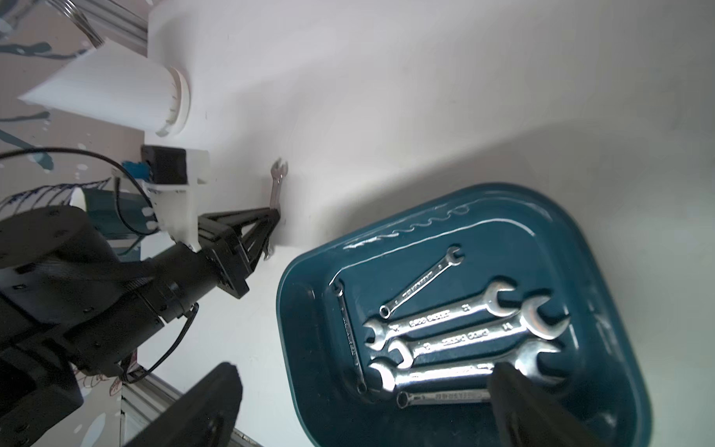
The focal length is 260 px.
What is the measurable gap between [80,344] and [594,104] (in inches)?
15.82

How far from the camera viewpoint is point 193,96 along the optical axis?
46.8cm

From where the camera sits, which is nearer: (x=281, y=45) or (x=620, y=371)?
(x=620, y=371)

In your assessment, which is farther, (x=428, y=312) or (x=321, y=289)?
(x=321, y=289)

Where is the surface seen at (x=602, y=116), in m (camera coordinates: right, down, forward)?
(0.174, -0.071, 0.183)

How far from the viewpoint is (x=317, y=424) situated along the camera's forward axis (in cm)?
22.8

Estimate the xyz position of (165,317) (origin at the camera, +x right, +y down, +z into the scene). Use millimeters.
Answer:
(-164, 75, 228)

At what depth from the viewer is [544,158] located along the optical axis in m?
0.200

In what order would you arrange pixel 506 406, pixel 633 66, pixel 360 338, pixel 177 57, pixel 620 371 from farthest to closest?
pixel 177 57 → pixel 360 338 → pixel 633 66 → pixel 620 371 → pixel 506 406

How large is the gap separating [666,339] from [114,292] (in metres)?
0.375

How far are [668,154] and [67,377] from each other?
0.430 m

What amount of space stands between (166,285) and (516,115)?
0.320 meters

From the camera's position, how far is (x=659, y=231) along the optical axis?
16.7 centimetres

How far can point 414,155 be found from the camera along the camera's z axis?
25.4cm

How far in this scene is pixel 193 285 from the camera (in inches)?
9.53

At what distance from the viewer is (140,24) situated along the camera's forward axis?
58.3 centimetres

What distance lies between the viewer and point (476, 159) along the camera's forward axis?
22.5 centimetres

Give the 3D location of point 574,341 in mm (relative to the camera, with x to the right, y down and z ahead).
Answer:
(156, 80, 186)

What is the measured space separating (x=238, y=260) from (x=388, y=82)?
22.5 cm

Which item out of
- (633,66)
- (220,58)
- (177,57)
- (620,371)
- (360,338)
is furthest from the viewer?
(177,57)

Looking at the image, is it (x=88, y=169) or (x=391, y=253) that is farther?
(x=88, y=169)

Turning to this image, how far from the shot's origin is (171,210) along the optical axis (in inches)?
9.32

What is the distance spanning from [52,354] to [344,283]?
0.221 m
